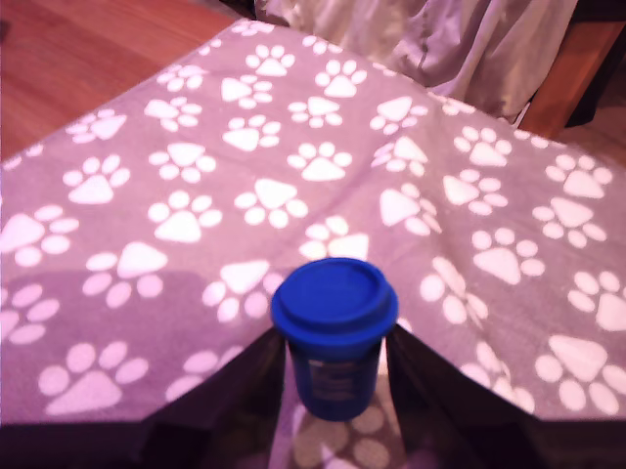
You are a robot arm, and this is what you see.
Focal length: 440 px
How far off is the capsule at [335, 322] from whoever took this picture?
4.2in.
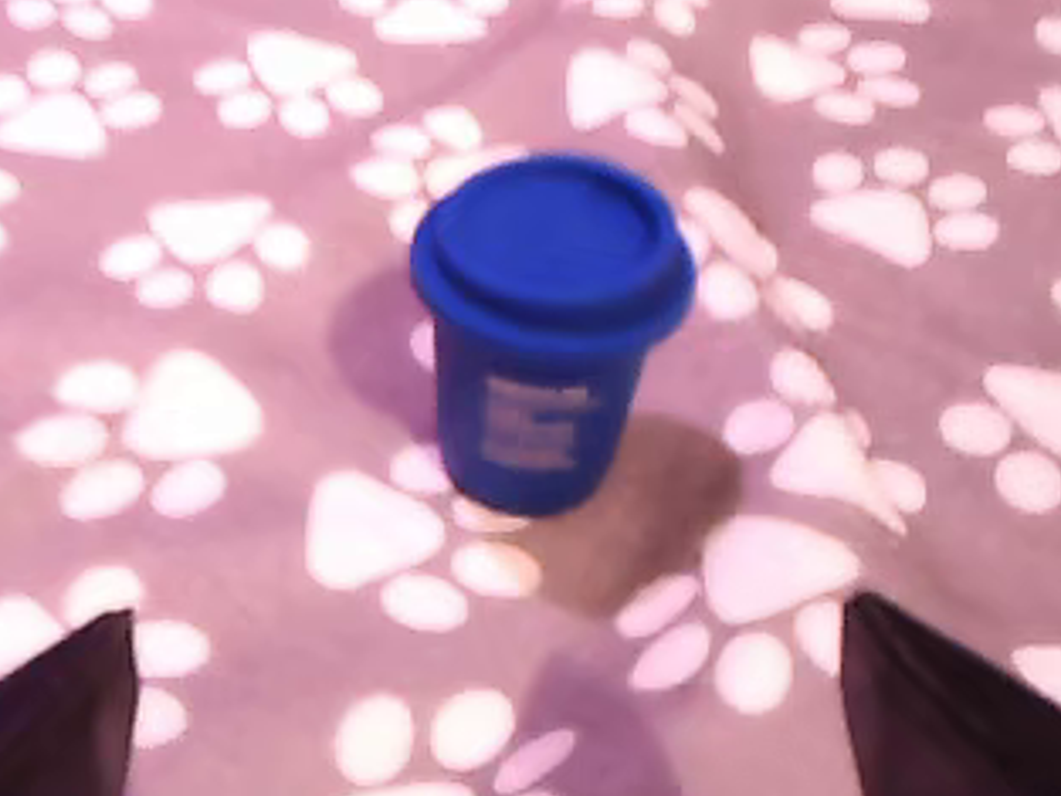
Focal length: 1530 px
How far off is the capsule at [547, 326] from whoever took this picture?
7.2in.
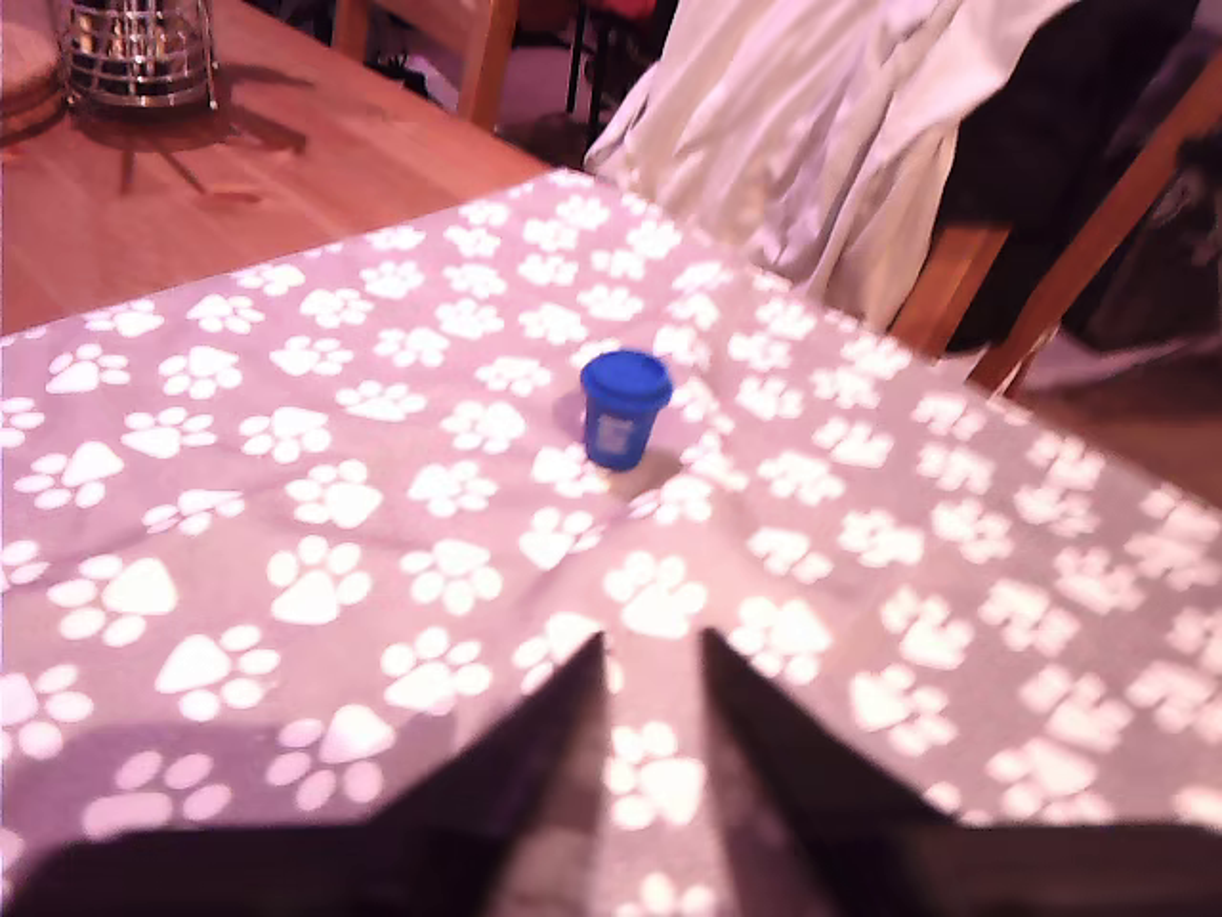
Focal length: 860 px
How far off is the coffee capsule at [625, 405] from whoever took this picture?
12.5in.
